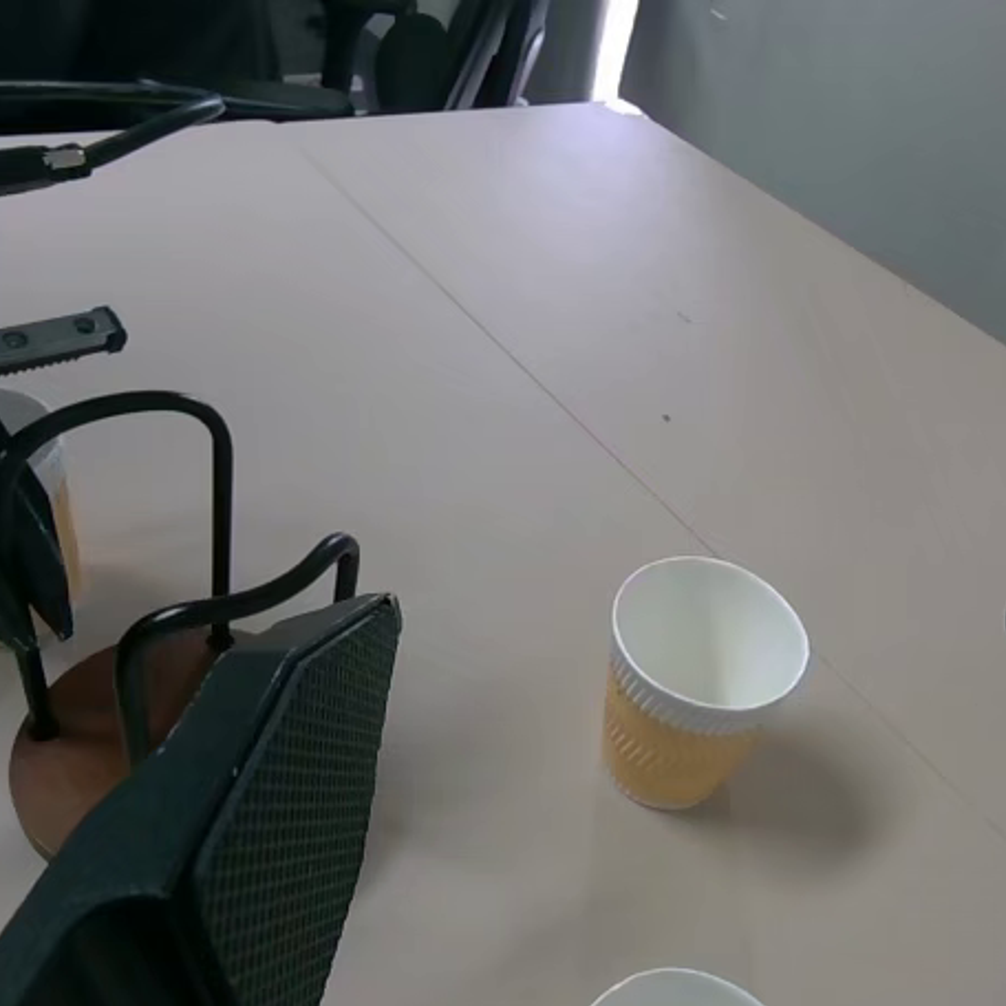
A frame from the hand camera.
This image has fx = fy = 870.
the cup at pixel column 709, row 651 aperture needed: 6.4 centimetres
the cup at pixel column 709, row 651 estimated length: 9.6 centimetres
